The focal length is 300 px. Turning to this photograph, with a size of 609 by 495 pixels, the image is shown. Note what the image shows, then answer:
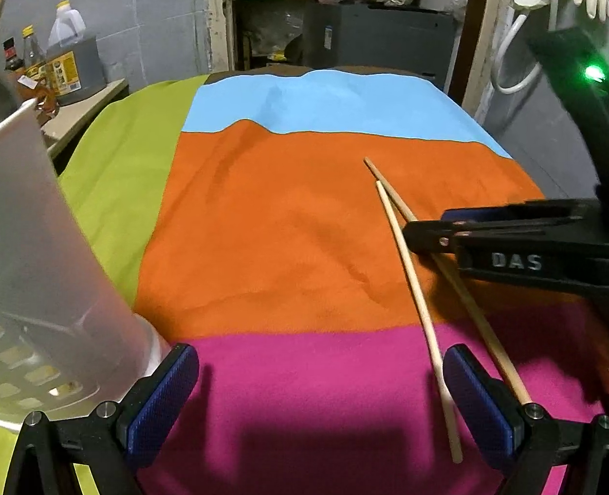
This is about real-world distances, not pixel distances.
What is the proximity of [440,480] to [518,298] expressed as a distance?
4.70 inches

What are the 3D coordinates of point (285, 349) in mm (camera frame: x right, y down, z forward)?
(-9, 48, 135)

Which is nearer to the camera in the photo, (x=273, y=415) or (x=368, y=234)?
(x=273, y=415)

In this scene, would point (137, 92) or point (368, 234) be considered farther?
point (137, 92)

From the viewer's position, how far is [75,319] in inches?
2.69

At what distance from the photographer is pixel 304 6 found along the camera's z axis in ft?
4.410

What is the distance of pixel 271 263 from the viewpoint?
16.8 centimetres

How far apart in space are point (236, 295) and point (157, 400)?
82 millimetres

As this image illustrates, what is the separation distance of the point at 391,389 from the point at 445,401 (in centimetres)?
2.8

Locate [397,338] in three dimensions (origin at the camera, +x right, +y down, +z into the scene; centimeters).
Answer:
(4.6, 4.5, 13.9)

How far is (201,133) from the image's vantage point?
0.250 metres

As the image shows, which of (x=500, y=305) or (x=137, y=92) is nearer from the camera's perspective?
(x=500, y=305)

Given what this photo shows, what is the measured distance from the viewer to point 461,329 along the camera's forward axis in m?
0.141

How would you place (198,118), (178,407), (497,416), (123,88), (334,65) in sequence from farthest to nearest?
1. (334,65)
2. (123,88)
3. (198,118)
4. (178,407)
5. (497,416)

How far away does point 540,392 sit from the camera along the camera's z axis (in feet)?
0.358

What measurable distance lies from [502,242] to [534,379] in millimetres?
91

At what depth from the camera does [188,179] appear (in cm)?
21.1

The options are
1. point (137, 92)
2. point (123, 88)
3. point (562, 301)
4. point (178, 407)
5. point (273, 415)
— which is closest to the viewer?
point (178, 407)

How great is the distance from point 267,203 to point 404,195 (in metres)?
0.100

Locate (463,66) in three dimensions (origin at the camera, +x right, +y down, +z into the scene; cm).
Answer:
(47.2, -56.0, 69.3)

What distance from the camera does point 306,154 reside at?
23.7cm

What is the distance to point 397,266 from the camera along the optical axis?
169 mm

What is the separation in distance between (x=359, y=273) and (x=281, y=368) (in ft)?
0.226
